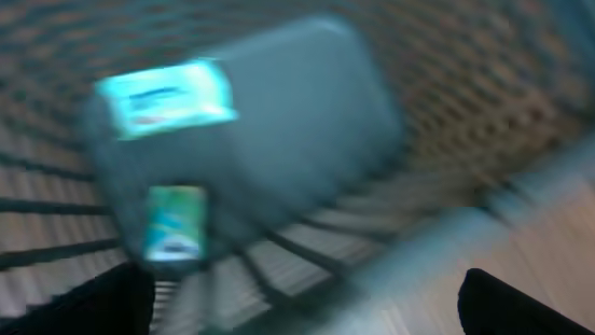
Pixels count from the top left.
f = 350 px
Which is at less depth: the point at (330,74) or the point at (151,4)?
The point at (151,4).
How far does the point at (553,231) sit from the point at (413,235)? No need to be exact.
Approx. 454 millimeters.
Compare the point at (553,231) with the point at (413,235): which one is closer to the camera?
The point at (413,235).
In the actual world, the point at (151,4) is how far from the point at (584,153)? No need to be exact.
Approx. 344 millimeters.
